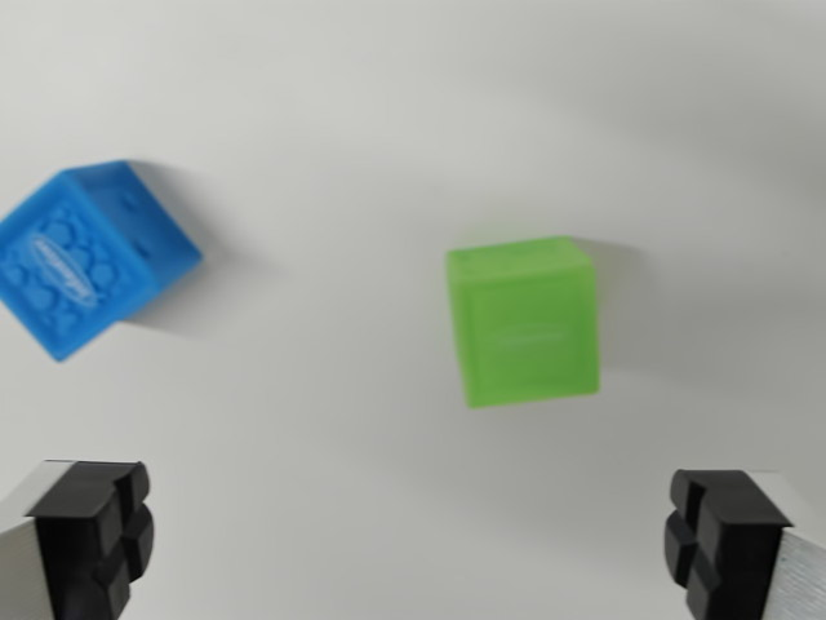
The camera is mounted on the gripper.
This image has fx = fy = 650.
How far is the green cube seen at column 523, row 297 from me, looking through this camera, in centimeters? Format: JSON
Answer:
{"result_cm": 24.9}
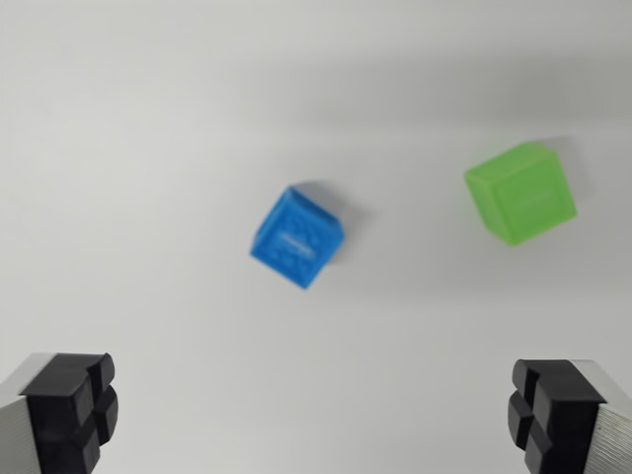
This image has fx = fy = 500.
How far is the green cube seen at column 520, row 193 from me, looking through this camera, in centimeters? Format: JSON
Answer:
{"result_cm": 37.2}
